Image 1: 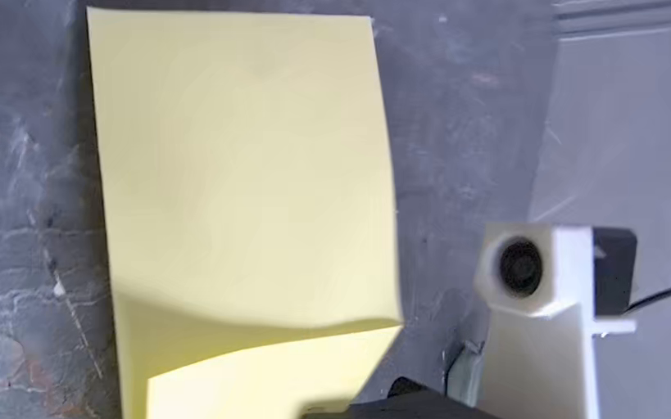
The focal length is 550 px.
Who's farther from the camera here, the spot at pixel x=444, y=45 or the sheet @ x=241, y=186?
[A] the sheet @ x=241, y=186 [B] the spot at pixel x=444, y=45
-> B
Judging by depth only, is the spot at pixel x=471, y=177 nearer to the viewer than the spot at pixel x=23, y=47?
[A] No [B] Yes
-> A
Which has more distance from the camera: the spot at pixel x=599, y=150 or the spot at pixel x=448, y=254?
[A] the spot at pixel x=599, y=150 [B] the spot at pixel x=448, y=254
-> A
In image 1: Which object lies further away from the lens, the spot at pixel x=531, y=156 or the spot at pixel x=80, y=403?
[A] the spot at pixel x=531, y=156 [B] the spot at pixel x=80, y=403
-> A
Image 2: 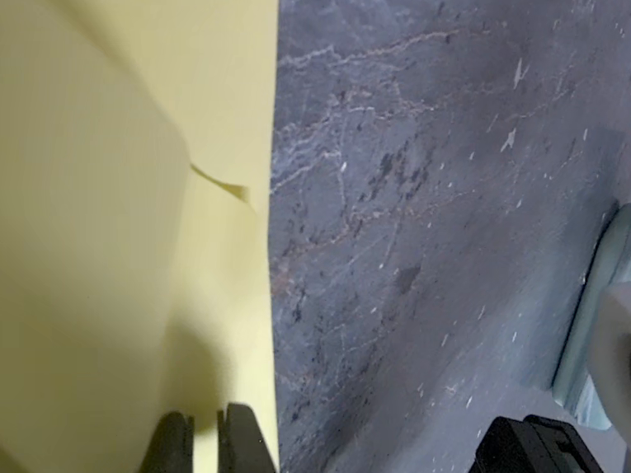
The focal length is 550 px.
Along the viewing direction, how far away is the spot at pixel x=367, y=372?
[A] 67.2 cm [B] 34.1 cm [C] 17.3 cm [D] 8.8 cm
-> C
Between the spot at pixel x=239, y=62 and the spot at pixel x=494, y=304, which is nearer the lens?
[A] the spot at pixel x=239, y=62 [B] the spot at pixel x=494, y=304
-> A
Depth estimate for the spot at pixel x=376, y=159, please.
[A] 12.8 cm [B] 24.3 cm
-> A
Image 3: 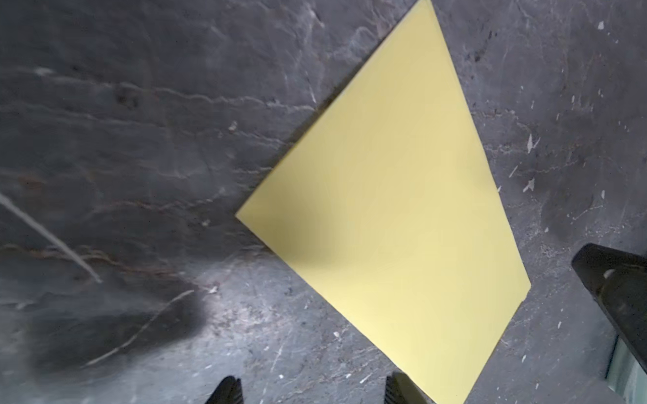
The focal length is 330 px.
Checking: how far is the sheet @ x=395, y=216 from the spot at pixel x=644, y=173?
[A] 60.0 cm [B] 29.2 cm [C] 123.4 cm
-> B
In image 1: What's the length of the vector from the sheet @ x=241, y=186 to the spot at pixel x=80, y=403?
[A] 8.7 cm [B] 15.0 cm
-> A
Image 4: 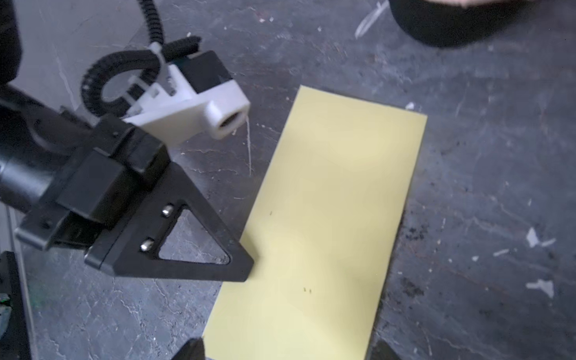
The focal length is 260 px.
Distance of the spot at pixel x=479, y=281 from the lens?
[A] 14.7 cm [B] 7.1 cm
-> A
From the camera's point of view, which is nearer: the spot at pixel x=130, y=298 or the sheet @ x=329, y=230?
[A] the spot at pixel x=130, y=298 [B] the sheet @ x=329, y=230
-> B
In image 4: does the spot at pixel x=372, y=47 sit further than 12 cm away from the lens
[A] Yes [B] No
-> A
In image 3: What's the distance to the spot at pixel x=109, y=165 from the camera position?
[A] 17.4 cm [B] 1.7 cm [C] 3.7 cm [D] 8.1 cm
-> D
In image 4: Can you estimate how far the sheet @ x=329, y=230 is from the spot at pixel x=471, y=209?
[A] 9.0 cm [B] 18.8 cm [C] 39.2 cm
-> A
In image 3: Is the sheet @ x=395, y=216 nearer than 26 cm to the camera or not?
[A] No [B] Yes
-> B
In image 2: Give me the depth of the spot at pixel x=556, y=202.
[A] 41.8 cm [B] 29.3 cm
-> B
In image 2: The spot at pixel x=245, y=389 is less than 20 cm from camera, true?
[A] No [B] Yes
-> B
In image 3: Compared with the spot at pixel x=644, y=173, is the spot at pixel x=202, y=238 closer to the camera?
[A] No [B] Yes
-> B
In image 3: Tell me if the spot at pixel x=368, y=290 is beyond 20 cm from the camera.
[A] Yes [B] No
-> B
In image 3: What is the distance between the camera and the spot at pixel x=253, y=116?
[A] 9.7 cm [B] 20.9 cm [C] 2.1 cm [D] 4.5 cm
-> A
